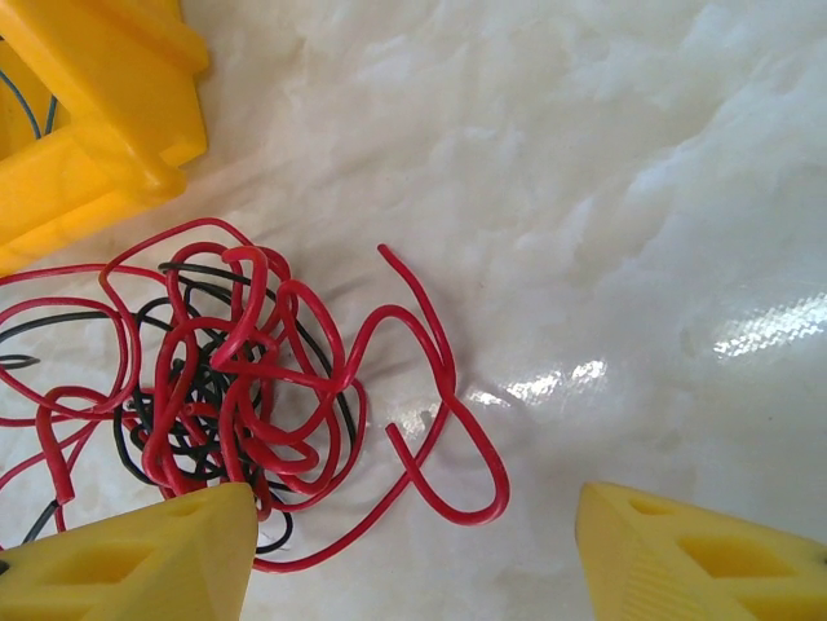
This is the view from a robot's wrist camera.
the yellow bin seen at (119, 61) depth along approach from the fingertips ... 8.3 cm
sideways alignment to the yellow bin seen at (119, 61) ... Left: 7.9 cm
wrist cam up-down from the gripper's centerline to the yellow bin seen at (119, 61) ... Up: 7.5 cm
